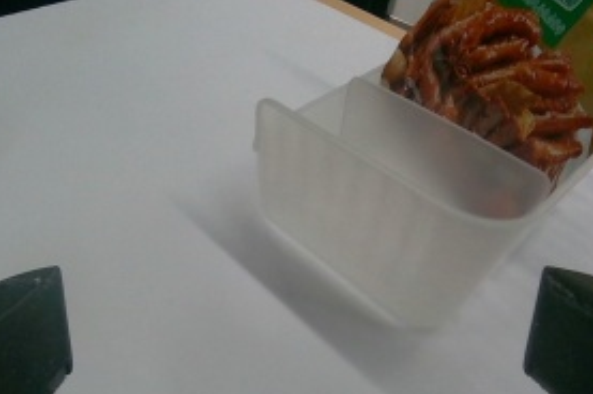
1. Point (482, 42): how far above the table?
Its height is 8.7 centimeters.
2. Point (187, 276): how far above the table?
It's 0.0 centimeters up.
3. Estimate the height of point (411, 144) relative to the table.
It's 4.2 centimeters up.
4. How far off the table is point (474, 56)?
Its height is 7.9 centimeters.
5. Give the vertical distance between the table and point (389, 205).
Its height is 7.5 centimeters.
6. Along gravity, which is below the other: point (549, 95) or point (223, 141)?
Point (223, 141) is lower.
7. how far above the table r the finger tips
The drop is 11.7 centimeters.
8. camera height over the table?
The camera is at 20.8 centimeters.
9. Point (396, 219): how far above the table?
Its height is 7.0 centimeters.
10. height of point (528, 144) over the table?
It's 6.0 centimeters up.
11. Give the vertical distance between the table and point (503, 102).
It's 7.0 centimeters up.
